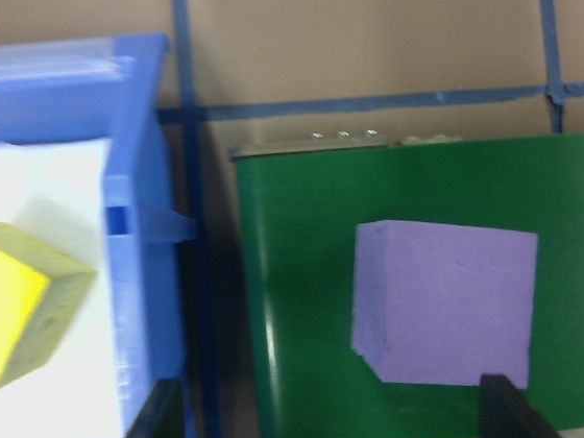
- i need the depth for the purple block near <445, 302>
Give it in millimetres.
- The depth is 216 millimetres.
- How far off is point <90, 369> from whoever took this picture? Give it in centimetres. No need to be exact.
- Approximately 27 centimetres.
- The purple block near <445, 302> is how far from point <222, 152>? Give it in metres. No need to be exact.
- Roughly 0.17 metres in a straight line.
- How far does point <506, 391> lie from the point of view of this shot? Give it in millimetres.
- I'd say 128 millimetres.
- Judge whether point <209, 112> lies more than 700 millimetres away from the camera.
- no
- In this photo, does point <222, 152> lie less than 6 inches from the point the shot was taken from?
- no
